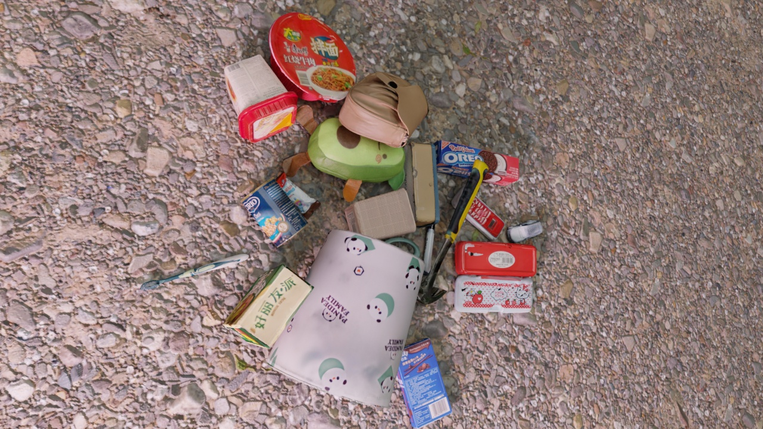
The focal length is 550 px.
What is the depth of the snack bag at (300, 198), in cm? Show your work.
Edges: (276, 178), (314, 211)
Physical size ≈ 9.8 cm
Size in the image = √((314 − 276)² + (211 − 178)²) = 50 px
Depth = focal length × physical size ÷ size in the image = 550 × 9.8 ÷ 50 = 107.8 cm
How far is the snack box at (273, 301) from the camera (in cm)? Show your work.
Edges: (293, 271), (244, 339)
Physical size ≈ 13.8 cm
Size in the image = √((293 − 244)² + (339 − 271)²) = 84 px
Depth = focal length × physical size ÷ size in the image = 550 × 13.8 ÷ 84 = 90.4 cm
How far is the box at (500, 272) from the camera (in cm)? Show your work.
Edges: (455, 270), (536, 270)
Physical size ≈ 17.7 cm
Size in the image = 536 − 455 = 81 px
Depth = focal length × physical size ÷ size in the image = 550 × 17.7 ÷ 81 = 120.2 cm
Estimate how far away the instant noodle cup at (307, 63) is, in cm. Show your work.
Edges: (309, 15), (309, 101)
Physical size ≈ 16.9 cm
Size in the image = 101 − 15 = 86 px
Depth = focal length × physical size ÷ size in the image = 550 × 16.9 ÷ 86 = 108.1 cm
